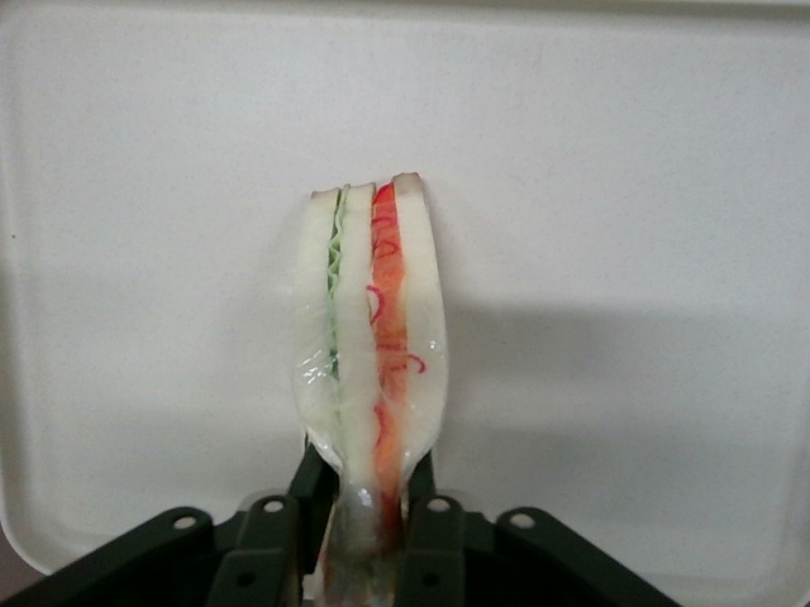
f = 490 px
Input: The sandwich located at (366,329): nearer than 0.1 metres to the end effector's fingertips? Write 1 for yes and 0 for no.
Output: 1
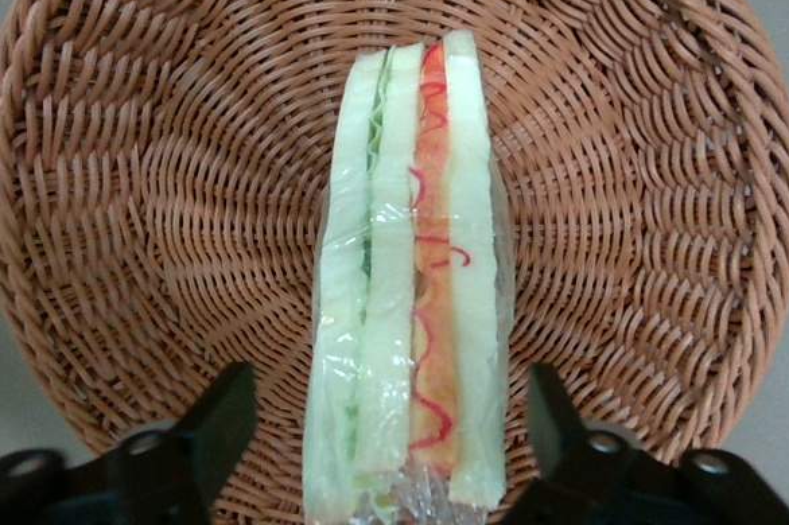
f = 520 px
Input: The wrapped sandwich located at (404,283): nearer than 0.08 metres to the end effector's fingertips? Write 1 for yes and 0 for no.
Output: 1
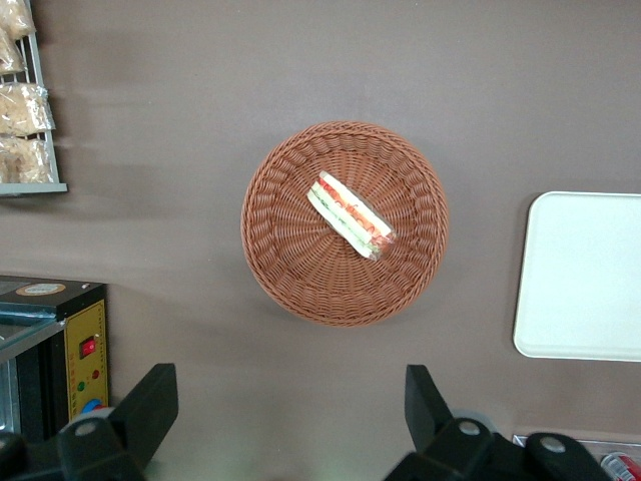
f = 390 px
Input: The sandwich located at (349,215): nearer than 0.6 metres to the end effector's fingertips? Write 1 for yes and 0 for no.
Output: 1
